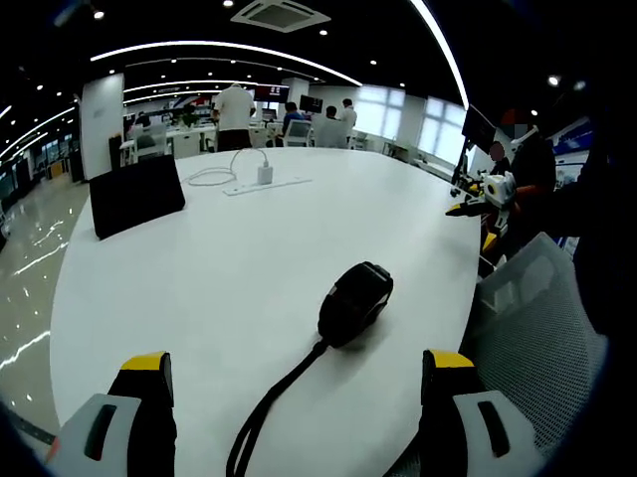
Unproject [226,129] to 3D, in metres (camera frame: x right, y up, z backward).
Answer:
(-1.133, 1.717, -2.472)

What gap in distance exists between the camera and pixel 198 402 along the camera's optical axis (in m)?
0.142

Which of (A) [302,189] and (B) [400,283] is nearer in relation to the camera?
(B) [400,283]

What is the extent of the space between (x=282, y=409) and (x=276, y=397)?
0.015m

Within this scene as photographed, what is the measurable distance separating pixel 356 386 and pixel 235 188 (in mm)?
547

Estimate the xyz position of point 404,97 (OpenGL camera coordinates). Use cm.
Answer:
(266.9, 420.4, -419.0)

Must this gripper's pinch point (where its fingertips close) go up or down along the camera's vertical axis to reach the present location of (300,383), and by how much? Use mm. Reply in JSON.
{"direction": "down", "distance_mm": 73}

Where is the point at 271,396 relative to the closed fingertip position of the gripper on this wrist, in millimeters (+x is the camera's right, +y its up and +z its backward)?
(-37, -78, -48)

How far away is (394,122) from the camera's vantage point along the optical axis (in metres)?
4.700

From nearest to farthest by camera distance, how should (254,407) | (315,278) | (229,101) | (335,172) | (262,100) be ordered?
1. (254,407)
2. (315,278)
3. (335,172)
4. (229,101)
5. (262,100)

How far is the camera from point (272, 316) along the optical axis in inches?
9.60

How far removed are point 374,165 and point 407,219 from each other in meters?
0.796

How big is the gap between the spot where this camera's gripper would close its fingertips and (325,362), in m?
0.109

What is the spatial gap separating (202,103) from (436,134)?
6.473m

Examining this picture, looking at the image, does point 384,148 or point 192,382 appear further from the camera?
point 384,148

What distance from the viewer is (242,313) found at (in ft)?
0.787

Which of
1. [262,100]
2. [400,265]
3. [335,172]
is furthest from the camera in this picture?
[262,100]

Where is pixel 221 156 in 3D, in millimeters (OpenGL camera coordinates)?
(-413, 460, -892)

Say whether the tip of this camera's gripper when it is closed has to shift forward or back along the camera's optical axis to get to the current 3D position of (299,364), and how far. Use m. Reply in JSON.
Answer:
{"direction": "forward", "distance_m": 0.082}

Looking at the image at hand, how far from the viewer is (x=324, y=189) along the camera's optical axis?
0.642 meters

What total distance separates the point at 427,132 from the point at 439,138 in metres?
0.361

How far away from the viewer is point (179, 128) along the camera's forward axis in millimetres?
2511

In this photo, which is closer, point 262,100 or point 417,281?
point 417,281

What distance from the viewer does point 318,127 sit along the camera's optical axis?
4.795 ft

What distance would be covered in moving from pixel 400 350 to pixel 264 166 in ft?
1.795

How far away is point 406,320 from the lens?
263 millimetres

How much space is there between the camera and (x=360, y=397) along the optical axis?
0.571ft
